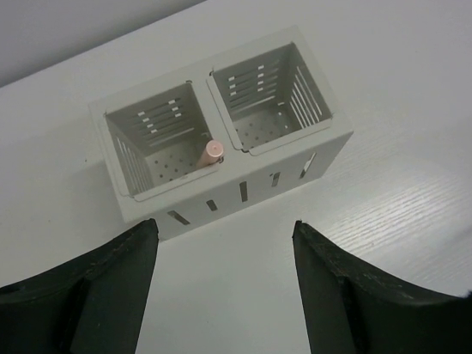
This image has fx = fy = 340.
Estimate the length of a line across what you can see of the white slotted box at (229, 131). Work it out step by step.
True size ≈ 18.4 cm
Opposite edges: (111, 177), (332, 93)
Apparent size = √((332 − 111)² + (177 − 93)²) = 236 px
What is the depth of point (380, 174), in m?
0.379
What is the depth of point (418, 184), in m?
0.374
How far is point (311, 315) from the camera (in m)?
0.114
